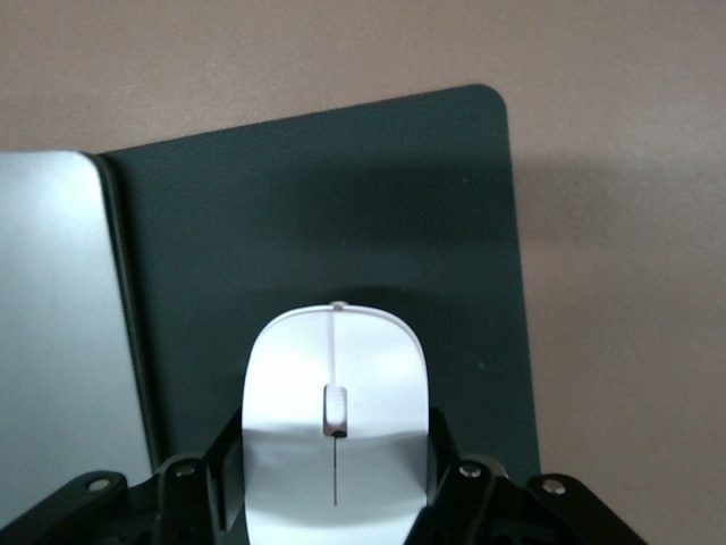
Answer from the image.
Depth of the spot at <365, 525> from the viewer?
Roughly 0.133 metres.

Give me the depth of the white mouse at <336, 413>.
Roughly 0.132 metres.

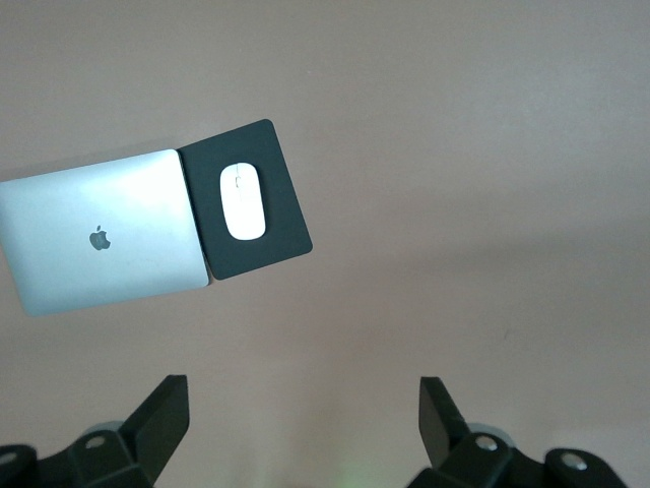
Depth of the laptop at <102, 233> from the viewer?
Roughly 0.592 metres.

Give me the depth of the spot at <252, 337>.
Roughly 0.633 metres.

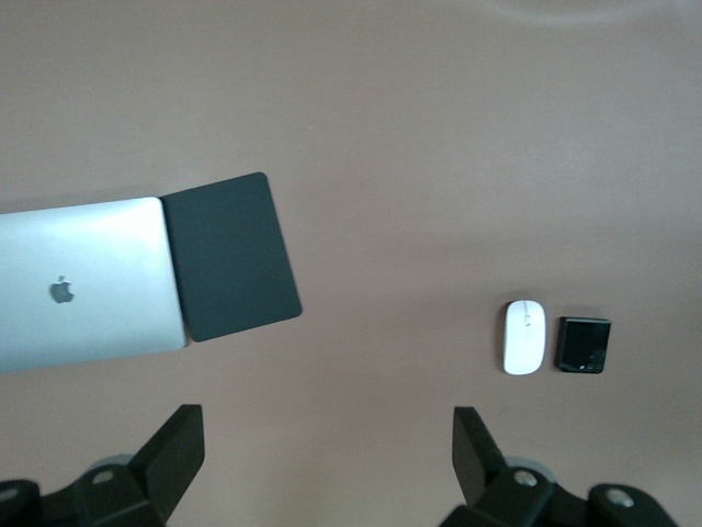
Depth of the mouse at <525, 335> from the viewer?
Roughly 0.613 metres.

Give me the depth of the spot at <302, 443>.
Roughly 0.630 metres.

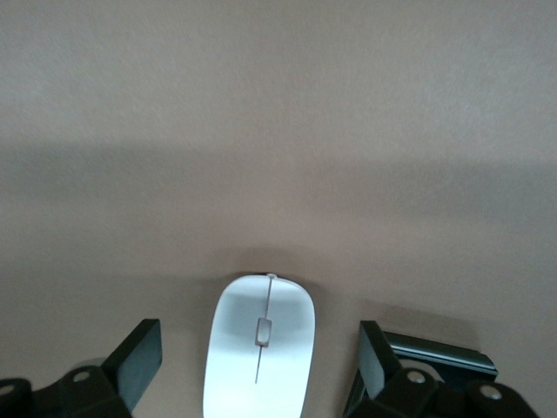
Depth of the spot at <460, 402> from the viewer?
Roughly 0.100 metres.

Give me the depth of the spot at <5, 138>.
Roughly 0.180 metres.

